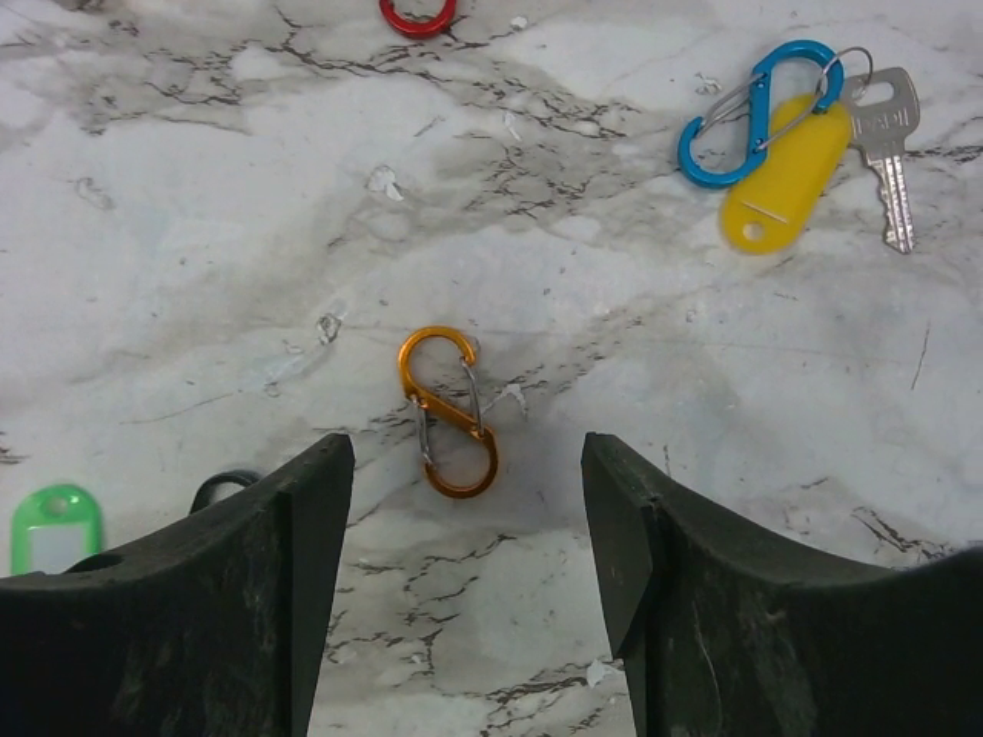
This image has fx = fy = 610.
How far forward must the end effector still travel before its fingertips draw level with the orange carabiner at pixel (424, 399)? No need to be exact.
3 centimetres.
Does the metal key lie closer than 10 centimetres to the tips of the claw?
No.
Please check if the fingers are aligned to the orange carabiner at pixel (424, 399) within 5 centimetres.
Yes.
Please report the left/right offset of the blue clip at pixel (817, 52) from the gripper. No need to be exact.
Right: 10 centimetres.
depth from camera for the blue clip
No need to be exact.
17 centimetres.
